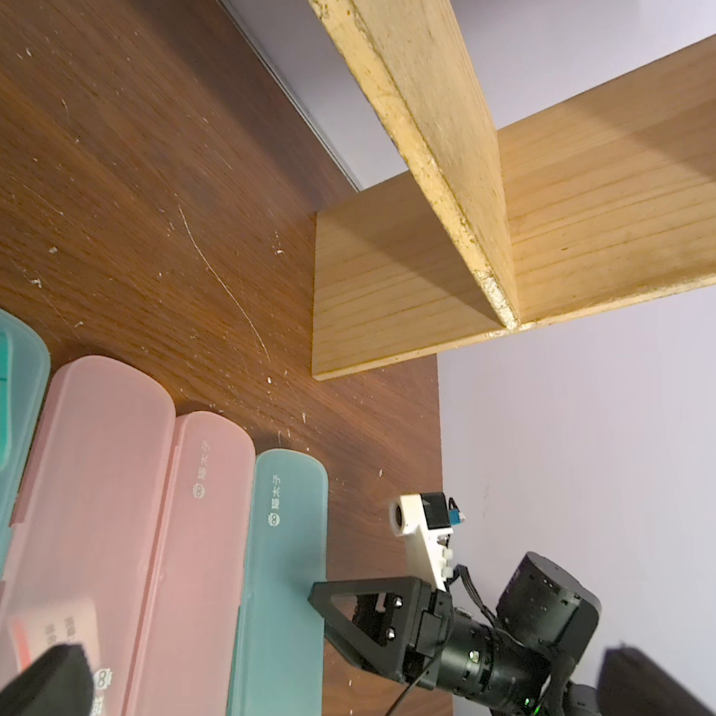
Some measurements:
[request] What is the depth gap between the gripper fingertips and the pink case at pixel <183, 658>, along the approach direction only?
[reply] about 13.7 cm
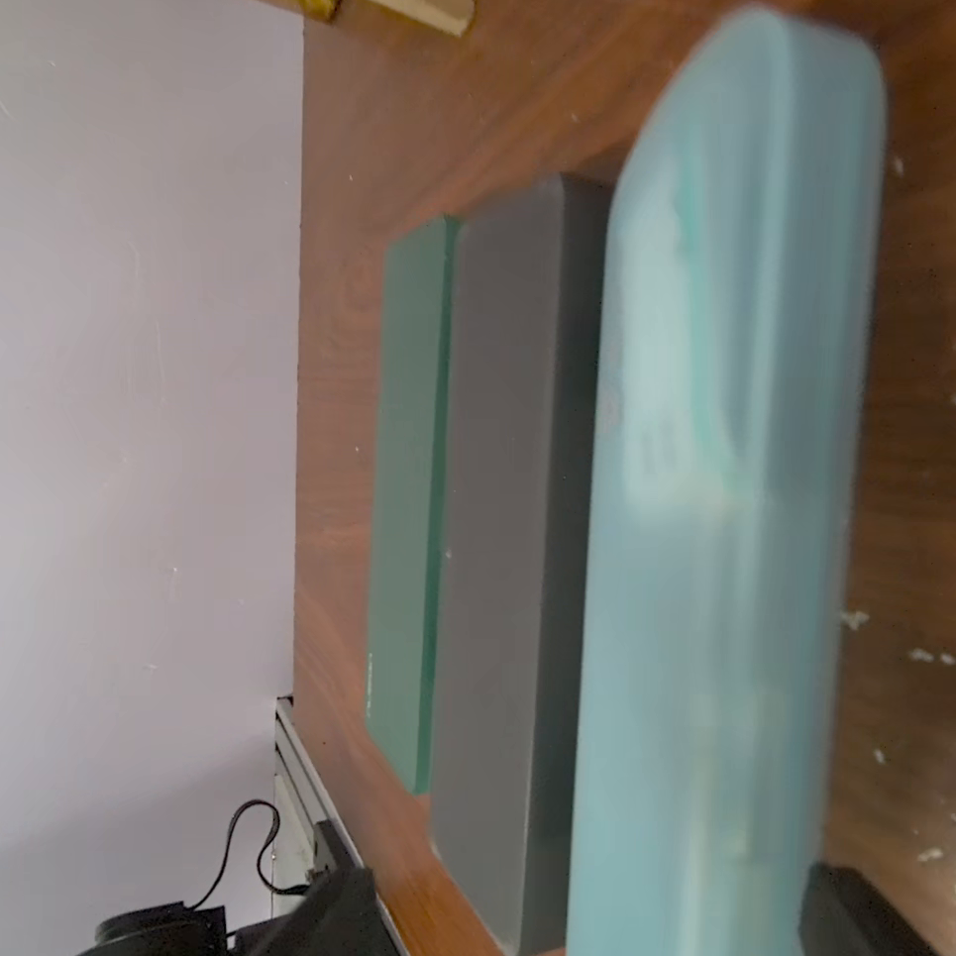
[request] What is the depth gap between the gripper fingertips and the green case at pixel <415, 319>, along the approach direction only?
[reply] about 19.6 cm
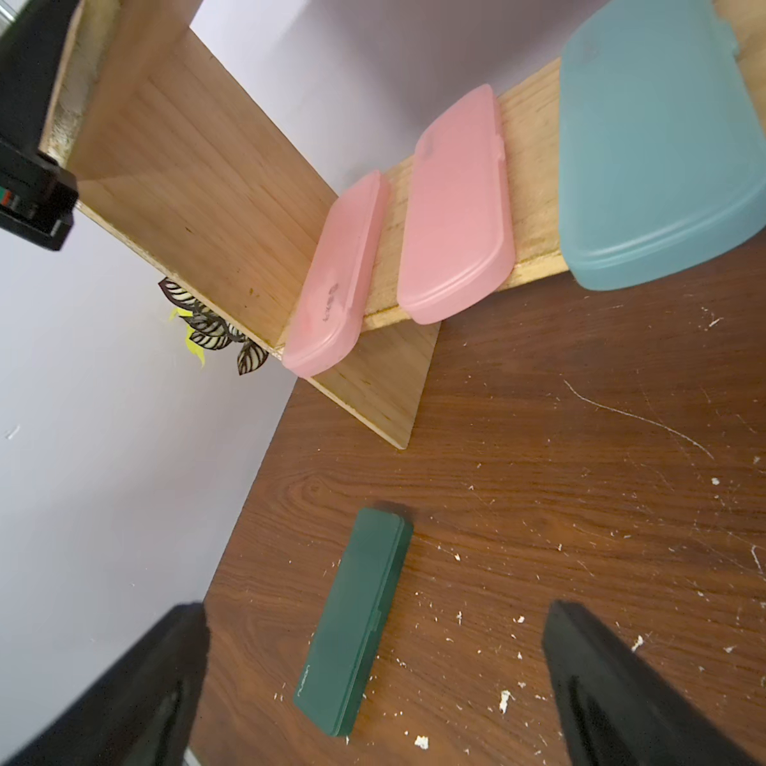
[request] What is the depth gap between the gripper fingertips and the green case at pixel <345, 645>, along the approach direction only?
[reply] about 21.4 cm
